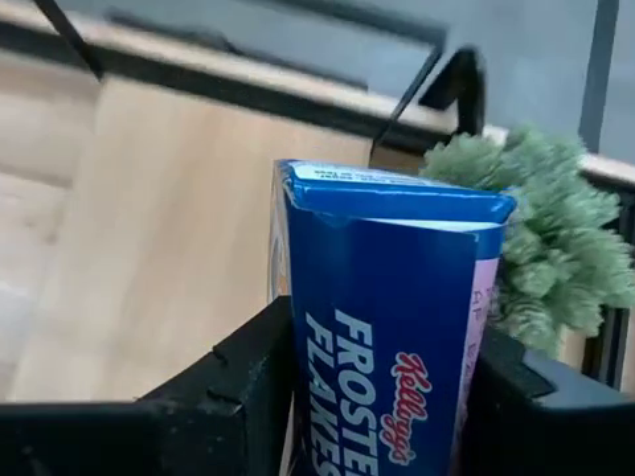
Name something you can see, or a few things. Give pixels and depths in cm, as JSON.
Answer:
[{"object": "held box", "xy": [381, 304], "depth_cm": 6.5}]

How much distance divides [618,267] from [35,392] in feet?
1.14

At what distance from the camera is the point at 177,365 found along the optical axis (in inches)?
11.14

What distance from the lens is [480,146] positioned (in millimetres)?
232

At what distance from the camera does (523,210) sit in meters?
0.21

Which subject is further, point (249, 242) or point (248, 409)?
point (249, 242)

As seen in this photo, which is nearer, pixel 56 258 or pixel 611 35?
pixel 56 258

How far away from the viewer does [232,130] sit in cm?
30.5

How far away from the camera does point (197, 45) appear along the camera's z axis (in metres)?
0.35

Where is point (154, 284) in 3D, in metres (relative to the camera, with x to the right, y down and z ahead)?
(-0.109, 0.031, 0.288)

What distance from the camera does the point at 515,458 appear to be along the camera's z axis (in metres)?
0.06

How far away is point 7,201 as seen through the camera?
32.9cm

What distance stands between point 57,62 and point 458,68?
12.52 inches

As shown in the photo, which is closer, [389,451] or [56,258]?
[389,451]

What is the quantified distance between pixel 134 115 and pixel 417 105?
0.730 ft

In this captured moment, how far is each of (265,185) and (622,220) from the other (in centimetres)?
29.7

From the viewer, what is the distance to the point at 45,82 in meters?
0.34

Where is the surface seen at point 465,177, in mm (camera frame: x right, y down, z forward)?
(82, -33, 237)
